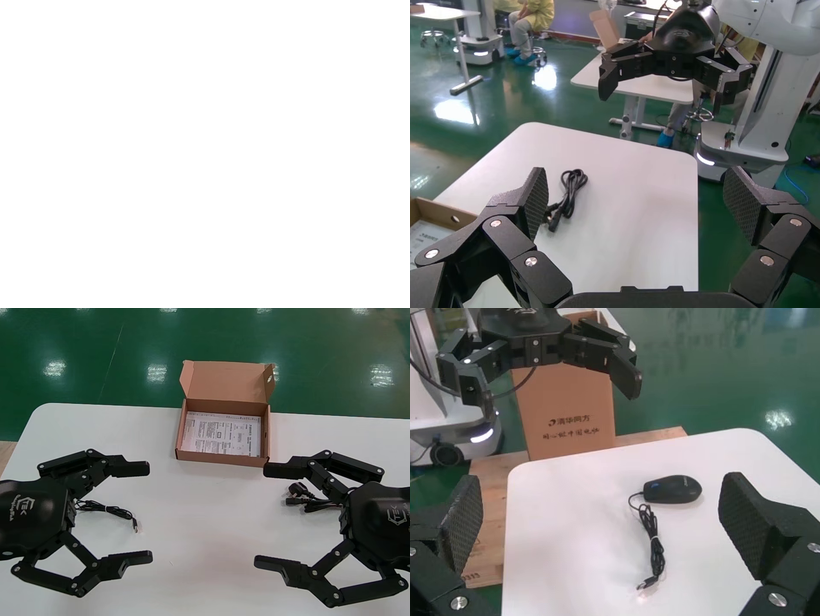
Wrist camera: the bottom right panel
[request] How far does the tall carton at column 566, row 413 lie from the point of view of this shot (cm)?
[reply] 155.2 centimeters
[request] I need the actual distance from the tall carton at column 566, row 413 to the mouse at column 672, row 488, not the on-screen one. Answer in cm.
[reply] 93.0 centimeters
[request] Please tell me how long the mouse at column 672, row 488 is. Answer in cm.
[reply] 10.4 centimeters
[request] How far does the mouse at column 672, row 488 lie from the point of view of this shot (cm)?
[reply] 68.4 centimeters
